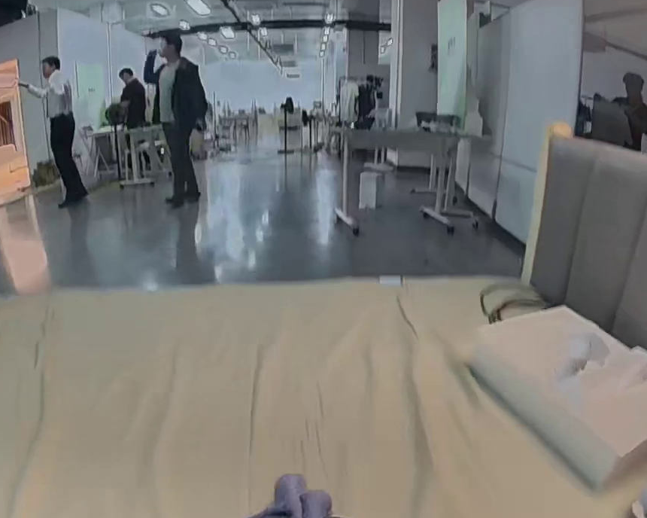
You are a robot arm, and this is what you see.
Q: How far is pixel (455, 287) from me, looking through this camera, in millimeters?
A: approximately 916 mm
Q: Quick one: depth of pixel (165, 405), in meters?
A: approximately 0.517 m
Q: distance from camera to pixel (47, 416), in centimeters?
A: approximately 47.5 cm
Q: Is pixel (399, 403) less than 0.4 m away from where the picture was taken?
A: no
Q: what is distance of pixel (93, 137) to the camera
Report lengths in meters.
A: approximately 5.851 m
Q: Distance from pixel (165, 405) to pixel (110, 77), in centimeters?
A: approximately 746.6 cm
